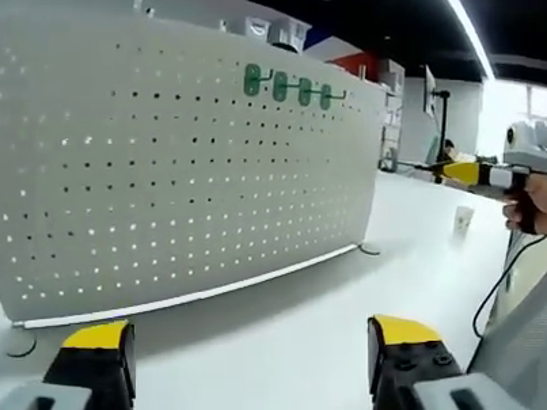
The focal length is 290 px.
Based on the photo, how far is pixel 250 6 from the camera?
9.255 ft

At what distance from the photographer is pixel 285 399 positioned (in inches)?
9.71

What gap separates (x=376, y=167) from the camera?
63.0cm

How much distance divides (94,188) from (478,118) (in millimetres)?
5964

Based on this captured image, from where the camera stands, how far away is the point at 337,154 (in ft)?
1.702

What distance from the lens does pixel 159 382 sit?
24.2cm

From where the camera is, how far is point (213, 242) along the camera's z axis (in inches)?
15.50

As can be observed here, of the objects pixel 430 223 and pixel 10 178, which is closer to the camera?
pixel 10 178

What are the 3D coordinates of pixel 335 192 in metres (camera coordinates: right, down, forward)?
(0.121, -0.024, 0.548)

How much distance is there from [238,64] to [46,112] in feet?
0.790

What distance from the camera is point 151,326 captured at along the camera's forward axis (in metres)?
0.324

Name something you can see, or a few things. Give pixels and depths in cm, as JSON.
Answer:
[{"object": "white table", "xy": [258, 333], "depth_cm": 35.0}]

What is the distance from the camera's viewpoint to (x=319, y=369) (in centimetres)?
29.3

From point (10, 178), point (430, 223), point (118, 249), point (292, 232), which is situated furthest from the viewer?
point (430, 223)

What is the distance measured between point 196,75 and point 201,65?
0.56 inches

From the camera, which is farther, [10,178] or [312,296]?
[312,296]

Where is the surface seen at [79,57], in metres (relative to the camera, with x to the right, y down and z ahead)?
(-0.195, -0.149, 0.214)

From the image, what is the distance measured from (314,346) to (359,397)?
0.316 feet
